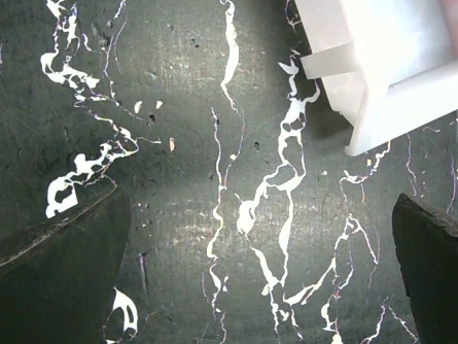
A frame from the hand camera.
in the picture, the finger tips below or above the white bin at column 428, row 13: below
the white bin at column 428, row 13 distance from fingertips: 8.4 in
